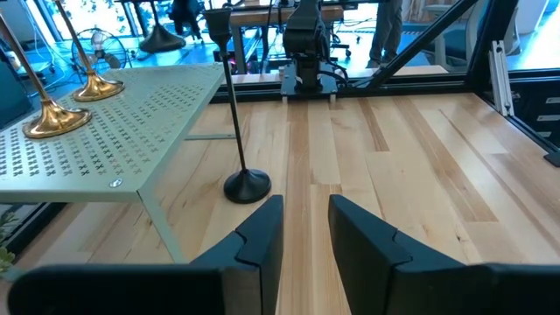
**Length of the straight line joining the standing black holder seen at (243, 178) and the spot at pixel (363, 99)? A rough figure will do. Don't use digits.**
Thirty-nine centimetres.

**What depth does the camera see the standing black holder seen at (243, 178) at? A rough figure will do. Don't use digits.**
Forty-two centimetres.

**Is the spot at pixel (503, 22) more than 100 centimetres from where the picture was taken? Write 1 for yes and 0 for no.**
0

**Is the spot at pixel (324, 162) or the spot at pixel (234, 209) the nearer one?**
The spot at pixel (234, 209).

